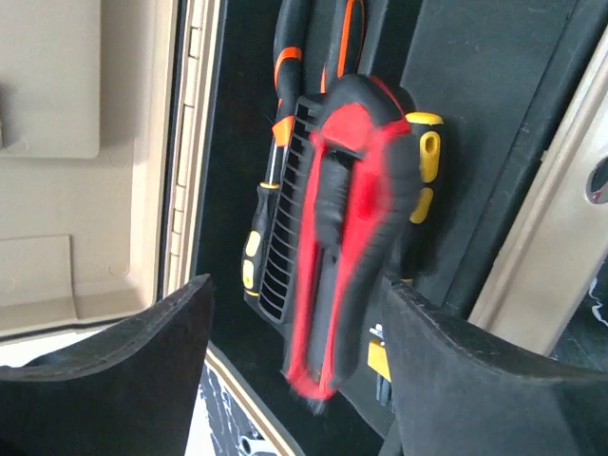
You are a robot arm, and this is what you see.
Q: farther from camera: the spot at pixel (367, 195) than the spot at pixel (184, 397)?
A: Yes
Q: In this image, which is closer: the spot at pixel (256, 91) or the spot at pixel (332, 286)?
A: spot at pixel (332, 286)
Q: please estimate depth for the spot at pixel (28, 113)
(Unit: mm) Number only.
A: 248
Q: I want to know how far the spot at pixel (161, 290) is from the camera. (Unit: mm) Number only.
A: 341
